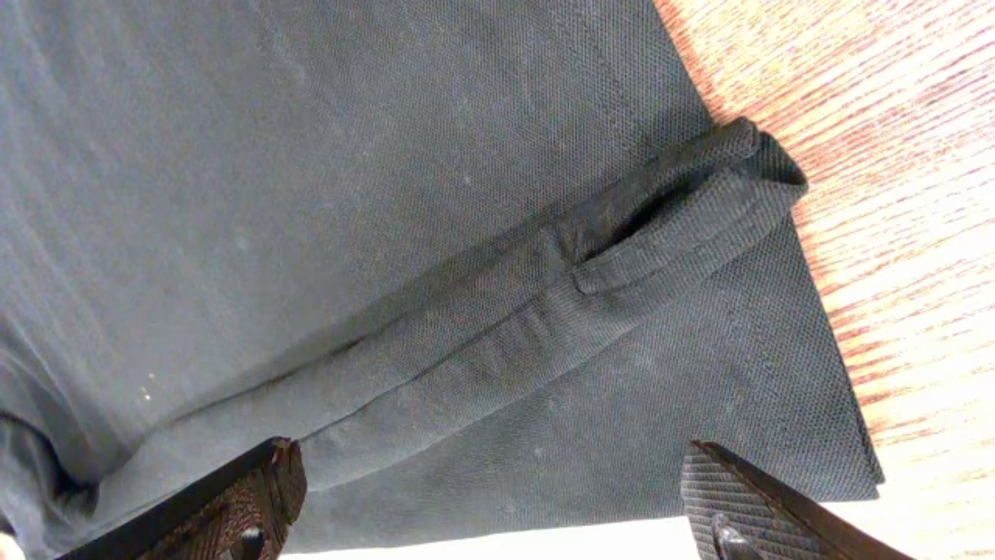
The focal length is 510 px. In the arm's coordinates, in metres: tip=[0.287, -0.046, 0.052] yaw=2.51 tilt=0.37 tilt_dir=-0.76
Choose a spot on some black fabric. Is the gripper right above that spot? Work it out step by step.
Black fabric: pixel (395, 238)
Going straight down, the gripper lands at: (570, 323)
Offset right in the image: about -0.060 m
Offset up in the image: about 0.018 m
Image right, in the arm's axes = (cos(yaw), sin(yaw)) = (cos(2.51), sin(2.51)) = (-0.807, 0.590)
Image up, in the arm's axes = (-sin(yaw), cos(yaw)) = (-0.590, -0.807)
Move = offset right * image right + offset up * image up = -0.060 * (-0.807, 0.590) + 0.018 * (-0.590, -0.807) = (0.038, -0.050) m
Target = tip + move = (0.287, -0.046) + (0.038, -0.050) = (0.325, -0.096) m
Length of the move = sqrt(0.038^2 + (-0.050)^2) = 0.063 m
Lined up (within 0.02 m)? 0.063 >= 0.02, so no
